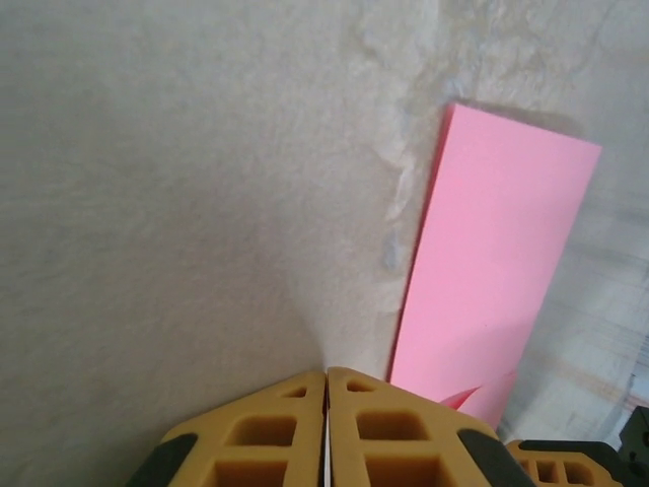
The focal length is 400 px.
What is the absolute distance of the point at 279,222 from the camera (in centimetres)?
7.1

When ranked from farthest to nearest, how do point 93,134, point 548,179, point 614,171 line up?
point 614,171 > point 548,179 > point 93,134

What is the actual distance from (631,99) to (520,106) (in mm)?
116

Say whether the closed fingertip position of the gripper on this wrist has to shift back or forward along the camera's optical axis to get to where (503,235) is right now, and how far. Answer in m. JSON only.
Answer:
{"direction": "forward", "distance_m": 0.042}

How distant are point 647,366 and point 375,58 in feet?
2.577

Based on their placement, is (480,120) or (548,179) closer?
(480,120)

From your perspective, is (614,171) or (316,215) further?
(614,171)

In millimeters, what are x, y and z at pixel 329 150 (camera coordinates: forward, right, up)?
(74, 2, 17)

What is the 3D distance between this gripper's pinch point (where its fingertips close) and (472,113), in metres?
0.078

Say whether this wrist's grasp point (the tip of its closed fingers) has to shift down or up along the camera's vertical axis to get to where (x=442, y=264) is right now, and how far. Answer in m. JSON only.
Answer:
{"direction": "up", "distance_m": 0.028}

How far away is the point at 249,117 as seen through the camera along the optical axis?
6.2cm

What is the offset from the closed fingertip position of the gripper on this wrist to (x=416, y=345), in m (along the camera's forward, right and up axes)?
(0.024, 0.028, 0.003)

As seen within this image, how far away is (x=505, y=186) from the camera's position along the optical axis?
0.410 ft

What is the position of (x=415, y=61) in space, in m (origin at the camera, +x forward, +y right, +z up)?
(0.082, 0.020, 0.037)

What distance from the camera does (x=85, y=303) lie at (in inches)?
2.12

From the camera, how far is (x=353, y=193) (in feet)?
0.268

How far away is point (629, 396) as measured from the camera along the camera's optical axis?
643 millimetres

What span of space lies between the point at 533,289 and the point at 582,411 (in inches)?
11.87

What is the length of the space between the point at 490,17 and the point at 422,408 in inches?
3.55

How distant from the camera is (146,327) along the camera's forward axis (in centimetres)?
6.1

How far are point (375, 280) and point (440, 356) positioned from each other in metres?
0.053

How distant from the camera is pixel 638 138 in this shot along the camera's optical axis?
0.712 ft

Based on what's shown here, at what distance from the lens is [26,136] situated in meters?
0.044

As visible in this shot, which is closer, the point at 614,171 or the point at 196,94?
the point at 196,94

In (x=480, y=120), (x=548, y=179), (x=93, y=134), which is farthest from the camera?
(x=548, y=179)

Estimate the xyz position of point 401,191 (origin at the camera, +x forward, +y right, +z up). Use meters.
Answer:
(0.092, 0.019, 0.012)
